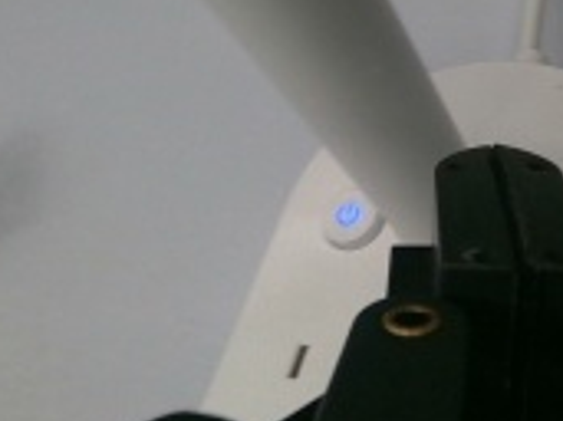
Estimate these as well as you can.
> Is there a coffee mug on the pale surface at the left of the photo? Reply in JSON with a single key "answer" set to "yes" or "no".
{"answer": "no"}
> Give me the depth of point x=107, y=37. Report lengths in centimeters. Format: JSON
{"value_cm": 32.1}
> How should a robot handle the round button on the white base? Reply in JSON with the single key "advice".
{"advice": "Close the gripper and press straight down gently on the center of the button, then release, keeping clear of the white post beside it."}
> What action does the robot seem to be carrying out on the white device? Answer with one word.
Pressing
